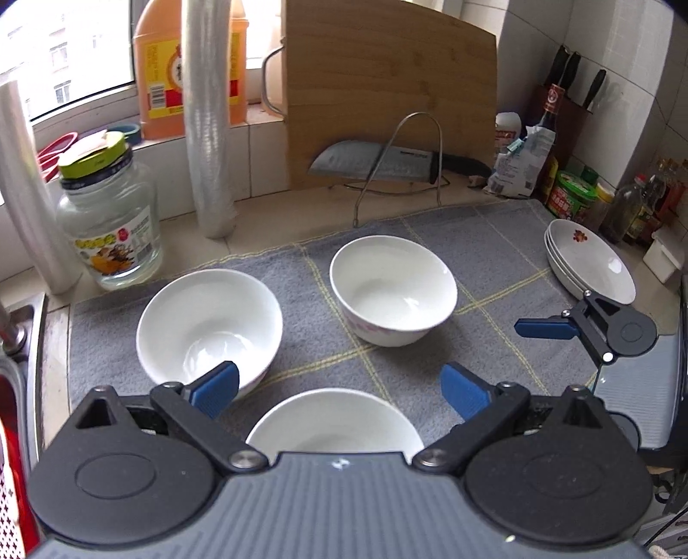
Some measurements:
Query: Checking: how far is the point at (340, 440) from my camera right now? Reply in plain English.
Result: Estimated at 8.4 in.
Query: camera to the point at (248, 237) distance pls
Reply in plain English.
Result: Roughly 14.6 in from the viewpoint.
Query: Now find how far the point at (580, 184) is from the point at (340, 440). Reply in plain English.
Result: About 25.7 in apart.
